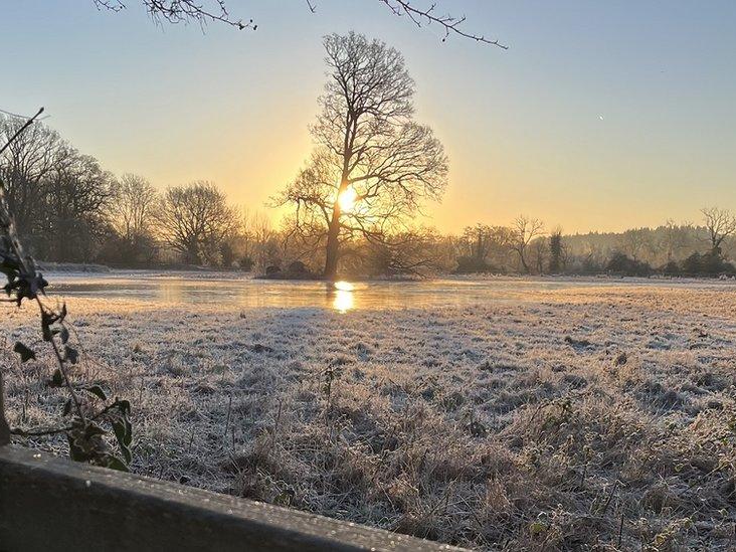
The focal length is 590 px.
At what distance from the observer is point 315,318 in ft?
34.1

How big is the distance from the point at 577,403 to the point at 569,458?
45.2 inches

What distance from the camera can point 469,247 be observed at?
6570 cm

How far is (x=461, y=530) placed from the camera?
2748 mm

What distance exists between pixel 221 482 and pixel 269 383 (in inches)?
73.2

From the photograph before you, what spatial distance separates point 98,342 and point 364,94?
23.2 metres

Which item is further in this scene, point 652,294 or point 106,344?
point 652,294

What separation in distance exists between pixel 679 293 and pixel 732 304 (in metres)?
5.93

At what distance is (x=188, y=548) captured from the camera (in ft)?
3.07

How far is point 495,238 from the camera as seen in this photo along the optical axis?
68814 mm

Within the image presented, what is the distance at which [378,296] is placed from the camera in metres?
18.1

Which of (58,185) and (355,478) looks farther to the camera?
(58,185)

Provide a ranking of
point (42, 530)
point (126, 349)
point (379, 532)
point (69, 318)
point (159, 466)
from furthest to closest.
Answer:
point (69, 318), point (126, 349), point (159, 466), point (42, 530), point (379, 532)

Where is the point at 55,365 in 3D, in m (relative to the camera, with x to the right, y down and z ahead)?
(-2.68, 0.77, 4.93)

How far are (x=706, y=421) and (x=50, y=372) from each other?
5027 millimetres

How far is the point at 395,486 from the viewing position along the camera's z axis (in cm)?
304

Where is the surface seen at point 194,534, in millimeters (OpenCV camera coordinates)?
(-276, 411, 927)

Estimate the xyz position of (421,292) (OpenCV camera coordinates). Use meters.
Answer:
(1.88, 0.56, 20.93)

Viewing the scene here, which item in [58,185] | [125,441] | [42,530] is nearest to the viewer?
[42,530]

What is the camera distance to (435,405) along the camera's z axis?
448 cm

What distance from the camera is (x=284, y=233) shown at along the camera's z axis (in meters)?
30.6

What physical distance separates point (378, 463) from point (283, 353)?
3383 mm

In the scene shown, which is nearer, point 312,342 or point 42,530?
point 42,530
